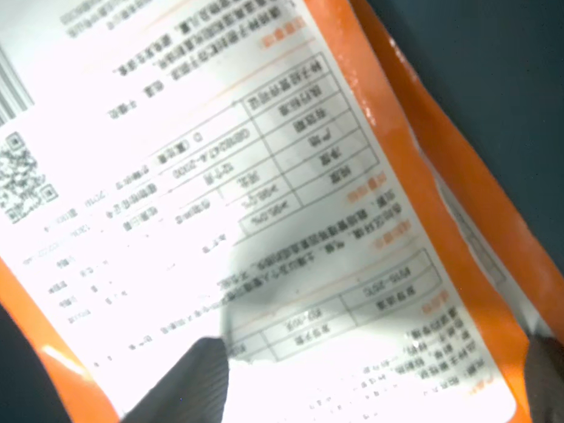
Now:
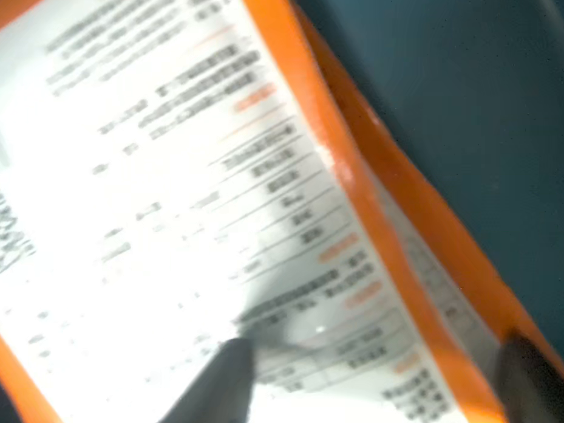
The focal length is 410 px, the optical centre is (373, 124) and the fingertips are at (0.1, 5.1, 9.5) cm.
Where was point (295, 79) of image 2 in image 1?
[323, 14]
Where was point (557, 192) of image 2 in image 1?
out of view
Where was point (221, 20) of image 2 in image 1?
out of view
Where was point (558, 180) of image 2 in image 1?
out of view
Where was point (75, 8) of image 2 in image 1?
out of view
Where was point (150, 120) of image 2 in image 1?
[172, 58]
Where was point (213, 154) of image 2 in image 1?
[238, 92]
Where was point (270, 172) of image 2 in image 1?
[297, 111]
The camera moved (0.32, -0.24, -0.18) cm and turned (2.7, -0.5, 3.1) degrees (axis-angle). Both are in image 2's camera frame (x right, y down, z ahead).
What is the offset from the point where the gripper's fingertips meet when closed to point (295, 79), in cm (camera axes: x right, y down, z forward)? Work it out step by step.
In image 1: (323, 14)
Lens distortion: small, but non-square pixels can throw off triangulation
Depth ≈ 8.7 cm
Right of the camera = (x - centre x) * depth / focal length = (295 - 373) * 8.7 / 410 = -1.7 cm
Down from the camera = (y - centre y) * depth / focal length = (79 - 124) * 8.7 / 410 = -1.0 cm
Offset = (right, down, depth) - fingertips = (-1.7, -1.0, 8.7) - (0.1, 5.1, 9.5) = (-1.8, -6.1, -0.8) cm
Would closing now pinch that exact spot? no
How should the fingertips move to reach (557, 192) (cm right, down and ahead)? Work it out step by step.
In image 1: out of view, so can't triangulate
Depth ≈ 9.2 cm
Right of the camera = (x - centre x) * depth / focal length = (557 - 373) * 9.2 / 410 = 4.1 cm
Down from the camera = (y - centre y) * depth / focal length = (192 - 124) * 9.2 / 410 = 1.5 cm
Offset = (right, down, depth) - fingertips = (4.1, 1.5, 9.2) - (0.1, 5.1, 9.5) = (4.0, -3.6, -0.3) cm
Would closing now pinch that exact spot? no
